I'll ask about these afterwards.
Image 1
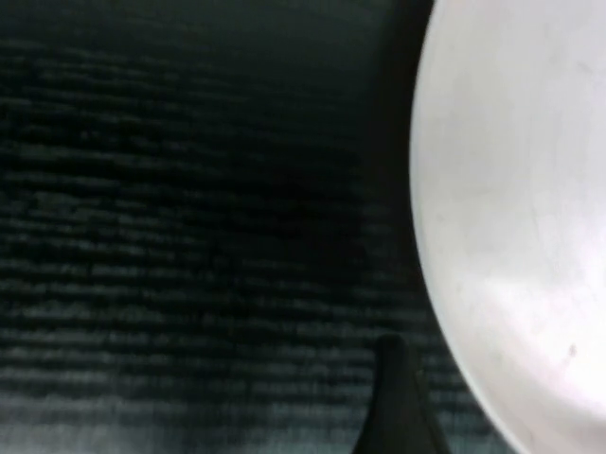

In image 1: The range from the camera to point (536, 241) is 163 millimetres.
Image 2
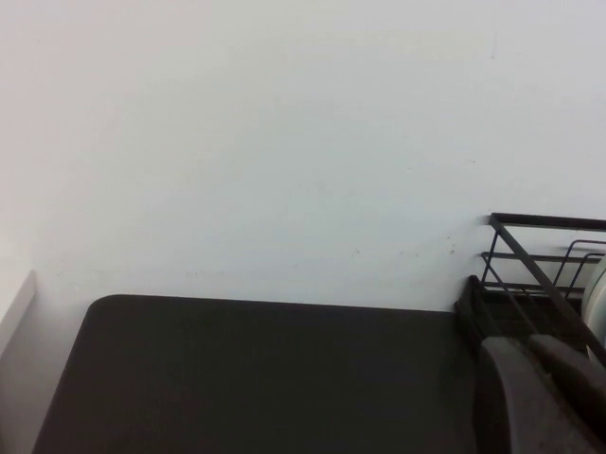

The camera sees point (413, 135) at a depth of 631 millimetres.
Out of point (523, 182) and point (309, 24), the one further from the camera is point (523, 182).
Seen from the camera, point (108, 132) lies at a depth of 599 millimetres.
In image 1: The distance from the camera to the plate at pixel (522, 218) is 161 millimetres.
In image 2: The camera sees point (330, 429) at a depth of 534 millimetres.
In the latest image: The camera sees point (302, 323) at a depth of 670 millimetres.
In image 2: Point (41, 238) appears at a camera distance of 650 millimetres.
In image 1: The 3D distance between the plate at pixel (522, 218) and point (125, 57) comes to 113 millimetres.
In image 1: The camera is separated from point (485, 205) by 158 millimetres.
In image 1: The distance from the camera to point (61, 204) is 136 millimetres.
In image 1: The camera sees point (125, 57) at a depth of 136 millimetres.
